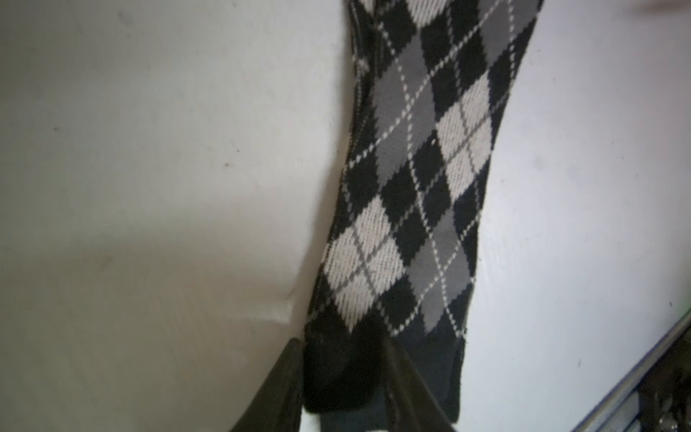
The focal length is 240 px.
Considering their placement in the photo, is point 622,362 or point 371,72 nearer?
point 371,72

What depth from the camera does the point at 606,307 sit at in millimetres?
187

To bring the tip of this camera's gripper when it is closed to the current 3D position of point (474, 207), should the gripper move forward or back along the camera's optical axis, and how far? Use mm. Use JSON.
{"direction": "forward", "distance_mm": 21}

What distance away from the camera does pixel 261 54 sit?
0.276 ft

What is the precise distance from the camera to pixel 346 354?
0.093 m

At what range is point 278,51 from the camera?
86mm

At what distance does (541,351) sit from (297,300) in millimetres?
172

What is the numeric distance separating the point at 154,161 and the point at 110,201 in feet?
0.055

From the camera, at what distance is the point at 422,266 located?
104 mm

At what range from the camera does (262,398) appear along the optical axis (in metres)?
0.064

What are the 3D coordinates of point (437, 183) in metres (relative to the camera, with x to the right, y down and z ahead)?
(0.040, -0.013, 0.105)

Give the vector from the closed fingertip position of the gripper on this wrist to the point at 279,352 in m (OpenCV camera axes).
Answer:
(-0.026, 0.000, 0.003)

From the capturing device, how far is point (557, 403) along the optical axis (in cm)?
17.4

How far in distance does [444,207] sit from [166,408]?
128mm

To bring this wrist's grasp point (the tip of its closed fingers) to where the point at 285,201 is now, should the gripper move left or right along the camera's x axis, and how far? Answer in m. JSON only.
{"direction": "left", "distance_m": 0.022}

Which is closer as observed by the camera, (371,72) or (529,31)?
(371,72)

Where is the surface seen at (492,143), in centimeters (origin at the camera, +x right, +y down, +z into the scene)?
(7.1, -3.2, 11.6)

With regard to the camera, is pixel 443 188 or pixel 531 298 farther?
pixel 531 298

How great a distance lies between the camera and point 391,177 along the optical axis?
9.7 centimetres

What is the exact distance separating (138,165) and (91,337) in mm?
52

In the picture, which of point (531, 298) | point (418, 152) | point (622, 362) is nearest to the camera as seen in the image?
point (418, 152)

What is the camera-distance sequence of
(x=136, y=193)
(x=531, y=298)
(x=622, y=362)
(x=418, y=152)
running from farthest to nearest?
(x=622, y=362)
(x=531, y=298)
(x=418, y=152)
(x=136, y=193)

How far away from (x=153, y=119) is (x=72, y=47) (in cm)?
2.4

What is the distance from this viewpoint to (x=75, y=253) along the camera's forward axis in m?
0.072

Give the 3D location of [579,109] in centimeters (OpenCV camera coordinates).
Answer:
(14.7, -6.3, 15.2)

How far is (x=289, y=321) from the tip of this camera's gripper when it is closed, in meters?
0.025
